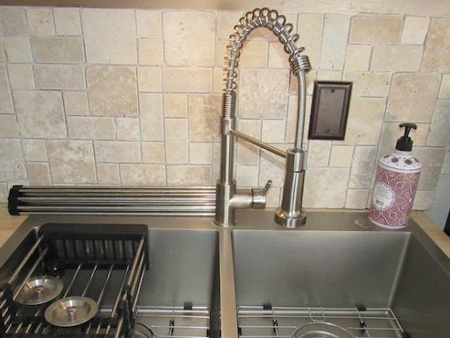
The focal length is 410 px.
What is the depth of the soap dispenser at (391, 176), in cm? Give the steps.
Edges: (411, 122), (385, 228)
Physical size ≈ 26.7 cm
Size in pixels = √((411 - 385)² + (228 - 122)²) = 109 px
Distance = focal length · physical size / size in pixels = 410 · 26.7 / 109 = 100.4 cm
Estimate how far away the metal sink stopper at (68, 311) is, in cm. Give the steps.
Edges: (43, 315), (98, 308)
Physical size ≈ 11.7 cm
Size in pixels = √((98 - 43)² + (315 - 308)²) = 55 px
Distance = focal length · physical size / size in pixels = 410 · 11.7 / 55 = 87.2 cm
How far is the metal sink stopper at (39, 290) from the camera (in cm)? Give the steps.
Edges: (15, 295), (63, 287)
Physical size ≈ 11.1 cm
Size in pixels = √((63 - 15)² + (295 - 287)²) = 49 px
Distance = focal length · physical size / size in pixels = 410 · 11.1 / 49 = 92.9 cm
